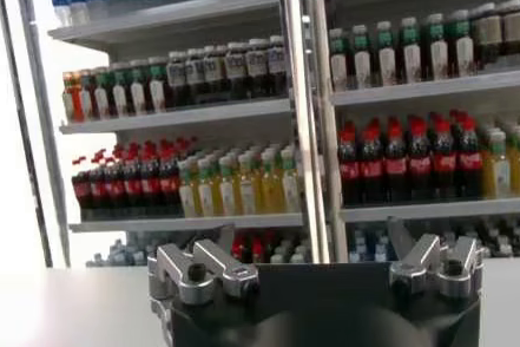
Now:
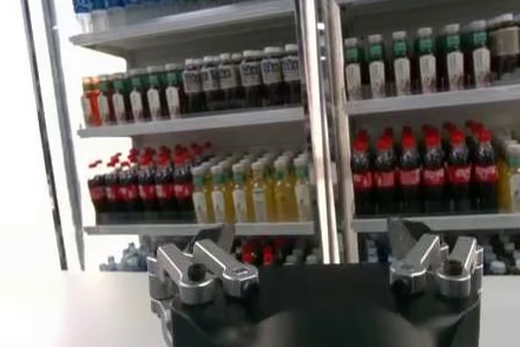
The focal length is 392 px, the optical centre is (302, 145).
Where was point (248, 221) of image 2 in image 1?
[236, 214]
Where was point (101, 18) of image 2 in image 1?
[81, 11]
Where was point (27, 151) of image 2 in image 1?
[7, 149]
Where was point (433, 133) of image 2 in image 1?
[418, 123]
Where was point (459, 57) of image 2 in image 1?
[443, 46]
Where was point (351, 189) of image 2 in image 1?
[339, 180]
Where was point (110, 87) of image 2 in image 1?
[92, 82]
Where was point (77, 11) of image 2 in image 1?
[55, 4]
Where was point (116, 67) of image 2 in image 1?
[97, 62]
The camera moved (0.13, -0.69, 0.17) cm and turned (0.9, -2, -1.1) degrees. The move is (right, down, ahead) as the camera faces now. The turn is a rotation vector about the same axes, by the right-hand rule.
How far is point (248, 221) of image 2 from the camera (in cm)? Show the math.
Match in image 1: (236, 214)
Lens distortion: small
Corrected for the turn = (236, 214) rotated by (-0.9, 2, 1.1) degrees = (248, 219)
Shift in y = 219 - 221 = -2 px, too small to triangulate
Depth by eye: about 129.2 cm
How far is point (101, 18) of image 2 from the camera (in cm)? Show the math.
Match in image 1: (81, 11)
Lens distortion: small
Corrected for the turn = (81, 11) rotated by (-0.9, 2, 1.1) degrees = (102, 16)
Shift in y = 16 - 18 = -2 px, too small to triangulate
Depth by eye: about 142.6 cm
